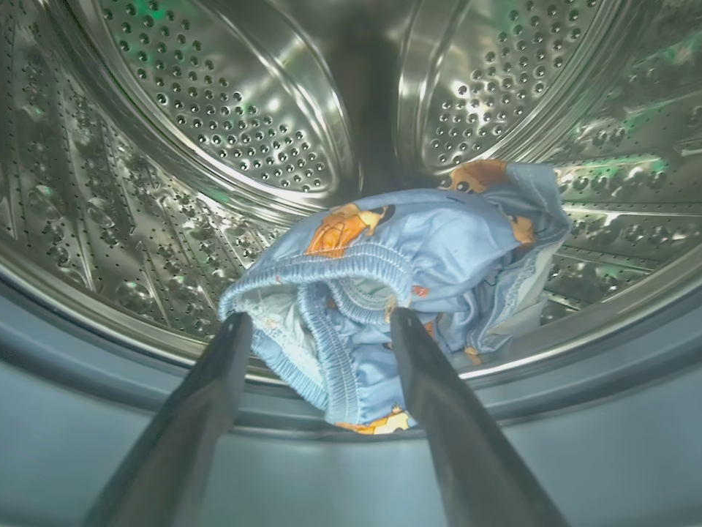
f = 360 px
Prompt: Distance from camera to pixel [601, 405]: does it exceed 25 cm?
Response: No.

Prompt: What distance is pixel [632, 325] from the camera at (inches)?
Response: 5.6 in.

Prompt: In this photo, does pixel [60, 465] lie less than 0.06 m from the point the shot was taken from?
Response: No.

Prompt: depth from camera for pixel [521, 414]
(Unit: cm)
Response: 15.7 cm.

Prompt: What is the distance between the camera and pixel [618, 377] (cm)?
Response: 13.9 cm.

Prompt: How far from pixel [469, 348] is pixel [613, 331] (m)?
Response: 0.056 m.

